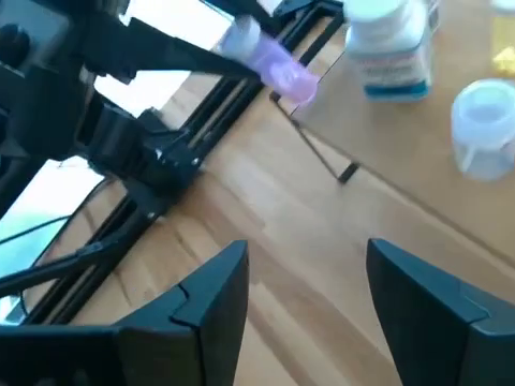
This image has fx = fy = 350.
Prompt: If a vertical crop line were drawn between the pink bottle located at [248, 46] and the white bottle located at [388, 31], which side, left or right, should you keep to retain the white bottle located at [388, 31]?
(A) right
(B) left
Response: (A)

Prompt: If the white bottle located at [388, 31] were pushed farther away from the gripper in the camera view, which side of the gripper would it end up on, left or right?
(A) right
(B) left
Response: (A)

